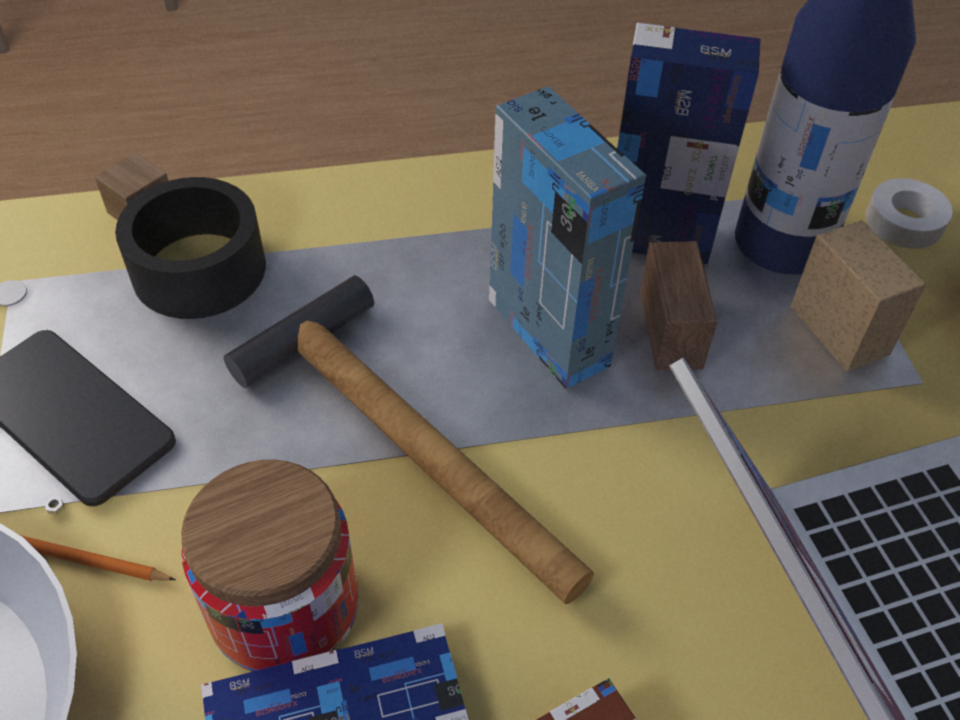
Camera-to-block at pixel (677, 304) range, in inches?
Answer: 27.0
Checking: how far is the hammer at pixel (407, 429) from my camera right now, in inches?
Answer: 25.7
Is distance camera to the nut at pixel (53, 502) smaller than 60in? (Y/N)
Answer: Y.
Find the depth of the box at pixel (685, 128). I need it in inches.
Answer: 27.3
Between the spot at pixel (35, 439) and the spot at pixel (297, 649), which is further from where the shot was taken?
Answer: spot at pixel (35, 439)
